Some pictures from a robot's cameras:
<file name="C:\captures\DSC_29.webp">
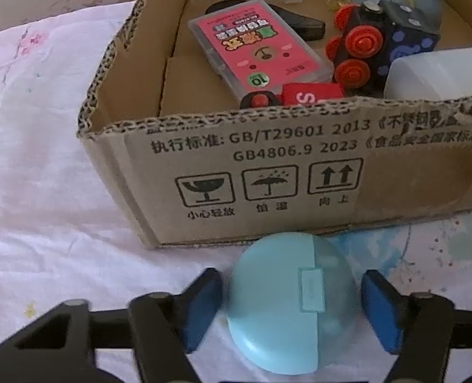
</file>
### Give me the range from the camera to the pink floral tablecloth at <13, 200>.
7.9 inches

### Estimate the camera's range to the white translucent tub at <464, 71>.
6.1 inches

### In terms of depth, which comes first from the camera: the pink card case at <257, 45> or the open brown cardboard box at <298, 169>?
The open brown cardboard box

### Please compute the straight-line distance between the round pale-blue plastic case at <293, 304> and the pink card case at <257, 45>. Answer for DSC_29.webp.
5.9 inches

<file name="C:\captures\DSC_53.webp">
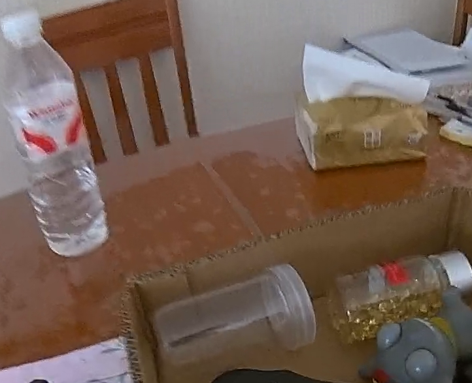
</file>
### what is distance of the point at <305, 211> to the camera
17.6 inches

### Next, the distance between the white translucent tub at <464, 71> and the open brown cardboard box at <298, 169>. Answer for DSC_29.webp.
4.0 inches

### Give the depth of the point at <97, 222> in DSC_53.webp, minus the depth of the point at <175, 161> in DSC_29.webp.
11.9 inches

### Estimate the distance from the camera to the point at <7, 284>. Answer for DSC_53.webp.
15.8 inches

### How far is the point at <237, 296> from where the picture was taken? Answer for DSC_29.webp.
5.5 inches

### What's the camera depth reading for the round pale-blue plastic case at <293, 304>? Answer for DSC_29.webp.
5.2 inches

